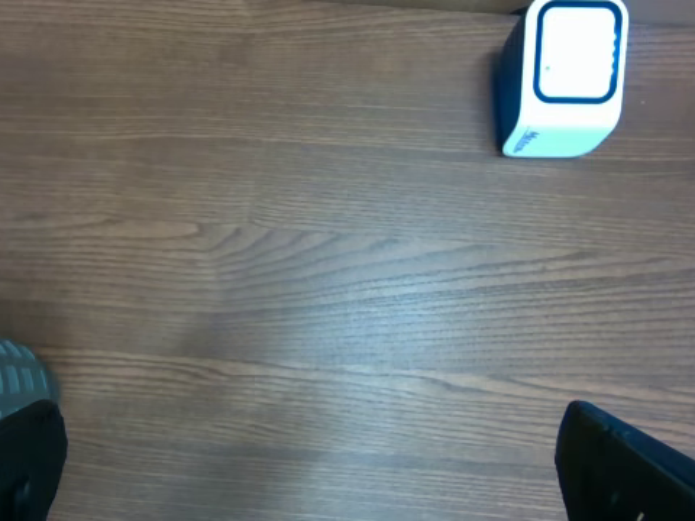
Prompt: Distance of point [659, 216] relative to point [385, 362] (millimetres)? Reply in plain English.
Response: The vector from point [385, 362] to point [659, 216] has a length of 303 mm.

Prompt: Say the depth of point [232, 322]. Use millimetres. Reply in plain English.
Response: Looking through the camera, point [232, 322] is about 414 mm away.

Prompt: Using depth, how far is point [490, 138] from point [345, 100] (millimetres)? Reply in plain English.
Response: The distance from point [490, 138] to point [345, 100] is 148 mm.

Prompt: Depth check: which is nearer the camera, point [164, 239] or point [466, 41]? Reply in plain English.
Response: Of point [164, 239] and point [466, 41], the one in front from the camera's view is point [164, 239].

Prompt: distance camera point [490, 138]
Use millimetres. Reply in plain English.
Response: The estimated depth of point [490, 138] from the camera is 479 mm.

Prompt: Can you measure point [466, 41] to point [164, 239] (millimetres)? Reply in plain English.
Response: The actual distance between point [466, 41] and point [164, 239] is close to 368 mm.

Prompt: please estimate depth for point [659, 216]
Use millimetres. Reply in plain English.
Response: The picture puts point [659, 216] at a depth of 479 mm.

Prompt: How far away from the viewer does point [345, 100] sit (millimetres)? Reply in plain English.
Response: The picture puts point [345, 100] at a depth of 473 mm.

